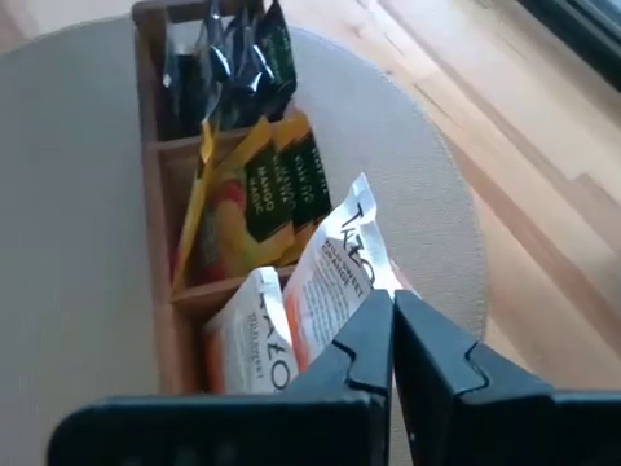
Operator: Estimate the distance between the camera and the surface at <406, 79>.
A) 29 cm
B) 19 cm
C) 13 cm
Robot: A
Operator: Compute the depth difference, the surface at <340, 166> minus the surface at <227, 381>.
A) 4 cm
B) 9 cm
C) 17 cm
D) 2 cm
Robot: B
Operator: Quick one: depth of the surface at <497, 149>?
A) 4 cm
B) 7 cm
C) 14 cm
D) 26 cm
Robot: D
Operator: Could you estimate how far the surface at <201, 180> is from the camera?
A) 19 cm
B) 5 cm
C) 10 cm
Robot: A
